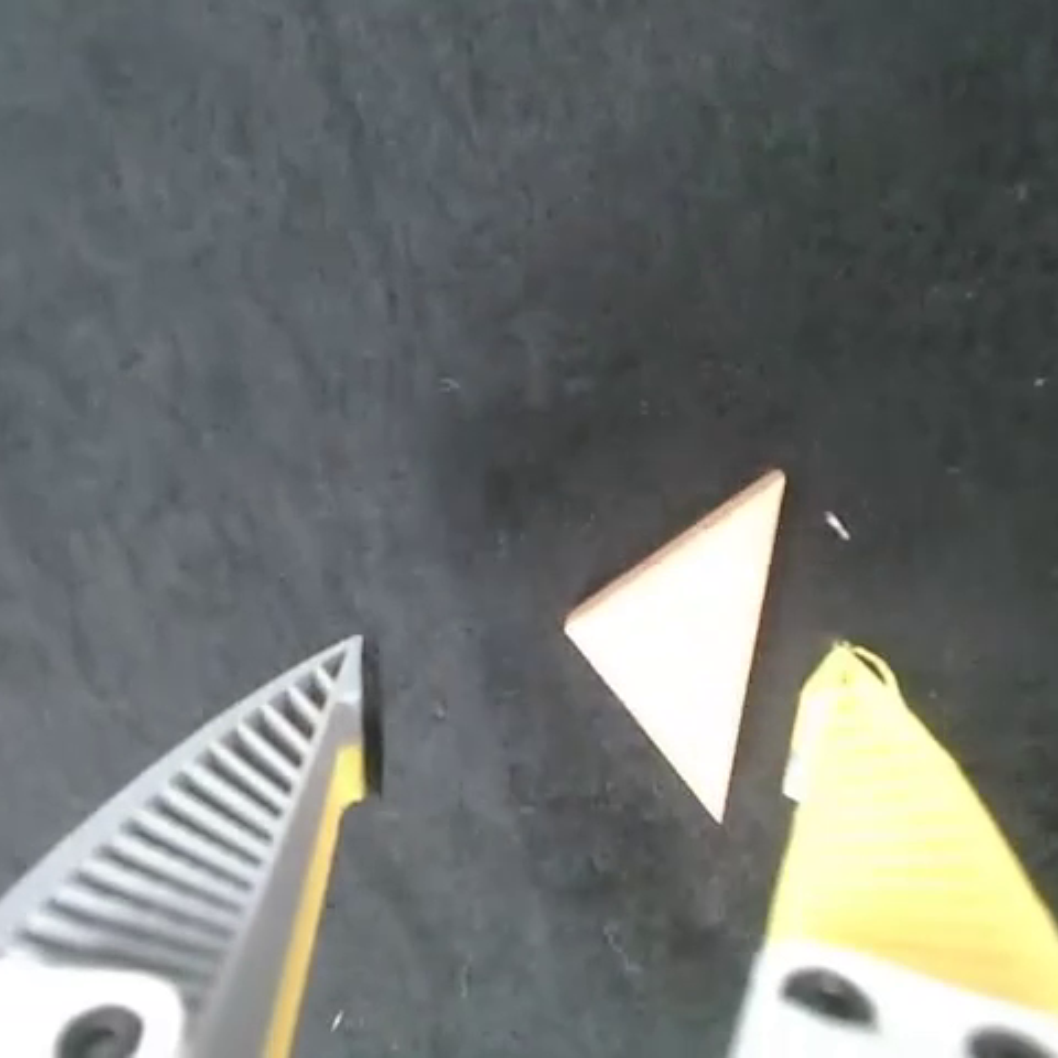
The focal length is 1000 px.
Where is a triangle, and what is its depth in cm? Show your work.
Location: (688, 638)
Endpoints: (571, 612), (755, 647)
Size in pixels = √((755 - 571)² + (647 - 612)²) = 187 px
Physical size ≈ 2.5 cm
Depth = focal length · physical size / size in pixels = 1000 · 2.5 / 187 = 13.4 cm
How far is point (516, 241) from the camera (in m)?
0.13
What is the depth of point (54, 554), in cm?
15.4
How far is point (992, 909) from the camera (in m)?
0.08
